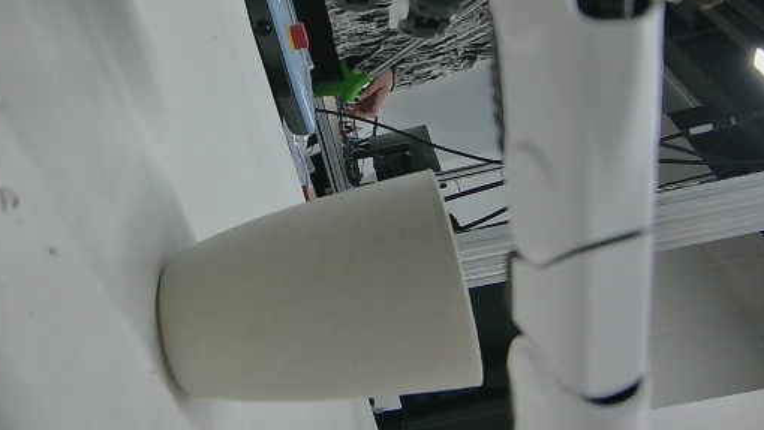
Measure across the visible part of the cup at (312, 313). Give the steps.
Real size ≈ 6.5 cm
Edges: (289, 209), (332, 399)
Apparent size = √((332 − 289)² + (399 − 209)²) = 195 px
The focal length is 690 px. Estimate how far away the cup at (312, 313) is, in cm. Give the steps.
Distance = focal length × real size / apparent size = 690 × 6.5 / 195 = 23.0 cm
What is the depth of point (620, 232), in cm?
9.8
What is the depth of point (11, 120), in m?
0.176
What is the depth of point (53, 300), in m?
0.177
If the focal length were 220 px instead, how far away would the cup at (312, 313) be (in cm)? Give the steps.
Distance = focal length × real size / apparent size = 220 × 6.5 / 195 = 7.3 cm
